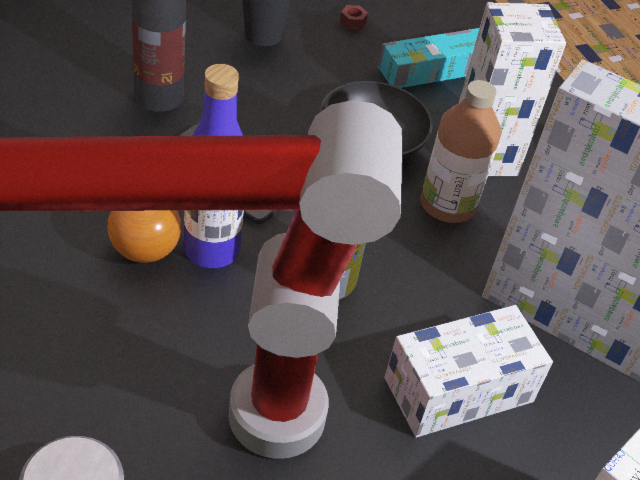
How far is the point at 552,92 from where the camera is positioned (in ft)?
4.34

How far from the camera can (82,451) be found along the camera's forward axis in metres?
0.85

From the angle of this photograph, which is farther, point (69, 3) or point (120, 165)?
point (69, 3)

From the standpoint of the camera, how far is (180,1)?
1114 millimetres

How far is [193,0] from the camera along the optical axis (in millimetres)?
1367

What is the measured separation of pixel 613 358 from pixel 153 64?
0.60 metres

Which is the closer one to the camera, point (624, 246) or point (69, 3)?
point (624, 246)

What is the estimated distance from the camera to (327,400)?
91.8 cm

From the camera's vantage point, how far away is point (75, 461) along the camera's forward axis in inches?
33.22

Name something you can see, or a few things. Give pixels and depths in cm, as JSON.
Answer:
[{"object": "box", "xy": [427, 58], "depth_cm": 127.4}]

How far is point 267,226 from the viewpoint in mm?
1099

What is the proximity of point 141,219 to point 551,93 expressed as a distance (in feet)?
1.98

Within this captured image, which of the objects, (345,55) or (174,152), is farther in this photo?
(345,55)

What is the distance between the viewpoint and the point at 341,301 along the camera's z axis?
1040 mm

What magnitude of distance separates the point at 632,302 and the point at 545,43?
290 millimetres

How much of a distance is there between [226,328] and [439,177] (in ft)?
0.95

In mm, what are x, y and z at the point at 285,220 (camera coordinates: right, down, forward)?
(-38, -21, 1109)

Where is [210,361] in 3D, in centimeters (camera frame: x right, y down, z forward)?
(-10.5, 11.7, 97.0)
